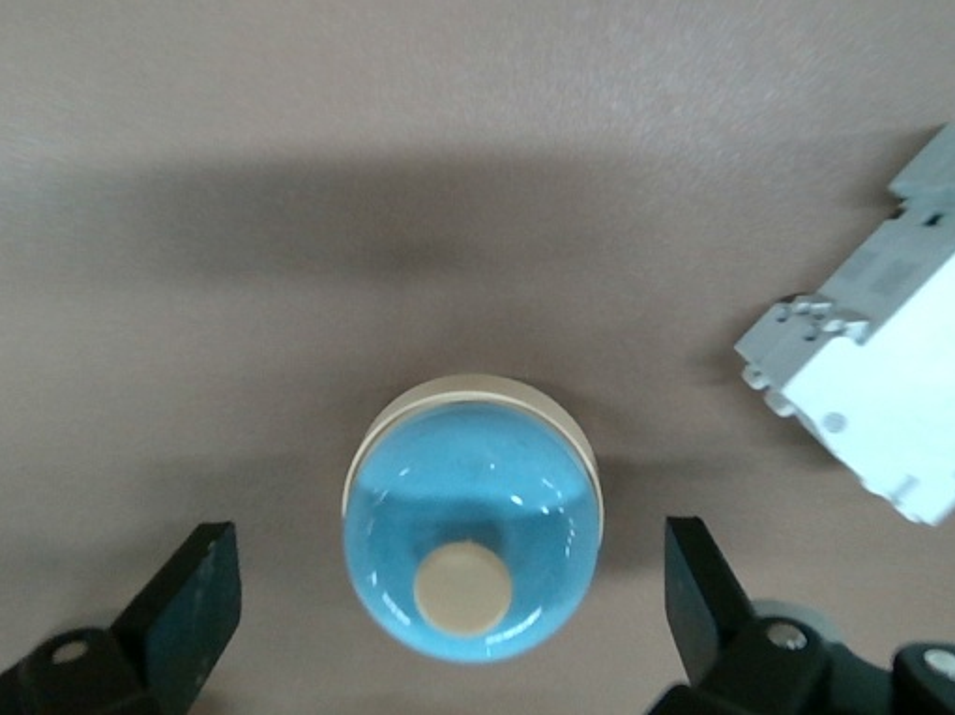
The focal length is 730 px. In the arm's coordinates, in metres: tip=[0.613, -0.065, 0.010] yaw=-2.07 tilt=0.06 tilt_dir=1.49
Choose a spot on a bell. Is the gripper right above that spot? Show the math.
Bell: at (474, 543)
Going straight down, the gripper lands at: (450, 532)
Error right in the picture ~ 0.006 m
Error up in the picture ~ 0.007 m
Picture right, in the arm's axes = (cos(yaw), sin(yaw)) = (cos(-2.07), sin(-2.07)) = (-0.479, -0.878)
Picture up, in the arm's axes = (-sin(yaw), cos(yaw)) = (0.878, -0.479)
Move = error right * picture right + error up * picture up = 0.006 * (-0.479, -0.878) + 0.007 * (0.878, -0.479) = (0.003, -0.009) m
New position = tip + move = (0.613, -0.065) + (0.003, -0.009) = (0.616, -0.074) m
Length of the move = sqrt(0.003**2 + (-0.009)**2) = 0.009 m
Lined up (within 0.02 m)? 0.009 < 0.02, so yes
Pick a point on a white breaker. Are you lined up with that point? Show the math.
White breaker: at (935, 379)
Going straight down, the gripper lands at: (450, 532)
Error right in the picture ~ 0.097 m
Error up in the picture ~ 0.040 m
Picture right, in the arm's axes = (cos(yaw), sin(yaw)) = (cos(-2.07), sin(-2.07)) = (-0.479, -0.878)
Picture up, in the arm's axes = (-sin(yaw), cos(yaw)) = (0.878, -0.479)
Move = error right * picture right + error up * picture up = 0.097 * (-0.479, -0.878) + 0.040 * (0.878, -0.479) = (-0.011, -0.104) m
New position = tip + move = (0.613, -0.065) + (-0.011, -0.104) = (0.602, -0.169) m
Length of the move = sqrt((-0.011)**2 + (-0.104)**2) = 0.105 m
Lined up (within 0.02 m)? 0.105 >= 0.02, so no
